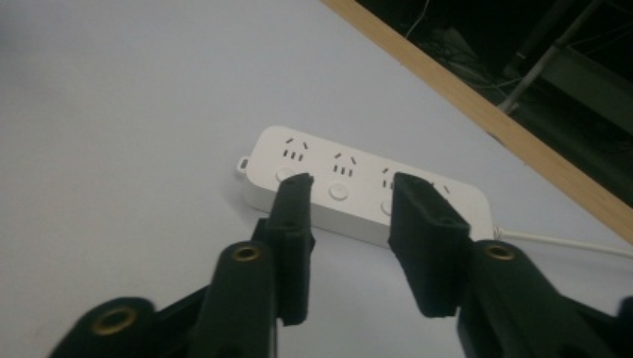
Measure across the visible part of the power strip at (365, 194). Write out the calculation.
Physical span ~ 7.1 cm
Edges: (353, 236), (378, 156)
Span in pixels = sqrt((378 - 353)**2 + (236 - 156)**2) = 84 px
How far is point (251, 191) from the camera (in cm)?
24.2
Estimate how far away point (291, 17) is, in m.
0.438
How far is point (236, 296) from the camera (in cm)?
5.9
